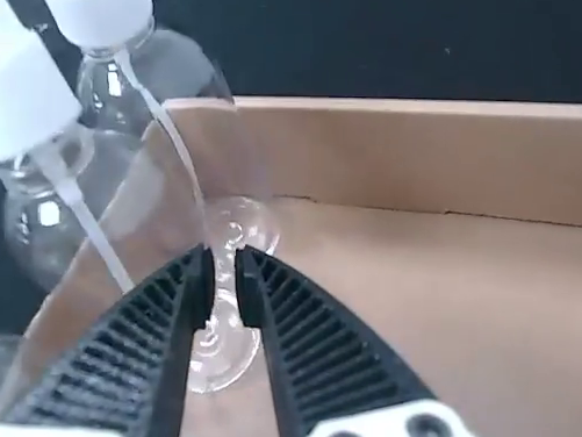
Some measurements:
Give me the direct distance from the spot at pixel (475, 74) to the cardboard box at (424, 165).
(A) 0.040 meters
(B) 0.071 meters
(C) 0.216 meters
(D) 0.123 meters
(B)
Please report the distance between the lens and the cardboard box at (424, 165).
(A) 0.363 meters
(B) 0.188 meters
(B)
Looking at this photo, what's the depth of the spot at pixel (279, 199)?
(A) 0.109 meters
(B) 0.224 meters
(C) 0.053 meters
(B)
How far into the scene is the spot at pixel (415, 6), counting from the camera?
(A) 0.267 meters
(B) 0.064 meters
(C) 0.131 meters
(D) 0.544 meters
(A)
